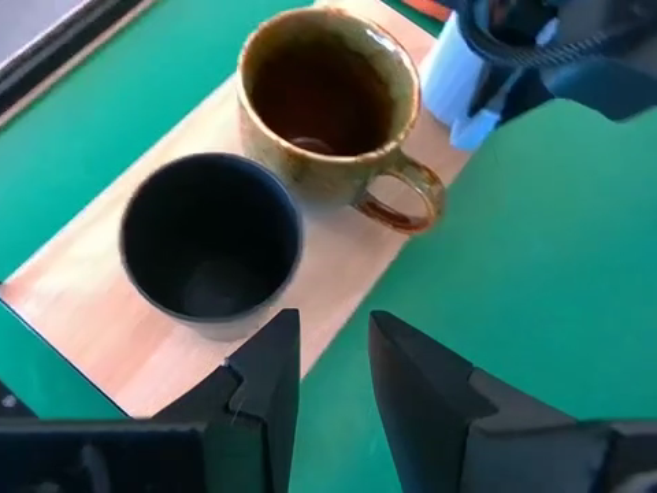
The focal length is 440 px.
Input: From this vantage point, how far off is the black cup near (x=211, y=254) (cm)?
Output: 29.8
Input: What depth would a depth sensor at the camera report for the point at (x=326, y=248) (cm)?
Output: 33.4
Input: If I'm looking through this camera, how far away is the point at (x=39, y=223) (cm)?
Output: 34.3
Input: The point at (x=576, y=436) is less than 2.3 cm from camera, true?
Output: no
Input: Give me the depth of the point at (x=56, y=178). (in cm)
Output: 35.7
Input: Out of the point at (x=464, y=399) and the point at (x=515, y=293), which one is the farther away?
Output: point at (x=515, y=293)
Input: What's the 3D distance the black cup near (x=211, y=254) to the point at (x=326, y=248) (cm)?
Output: 8.6
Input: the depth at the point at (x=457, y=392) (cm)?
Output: 6.7
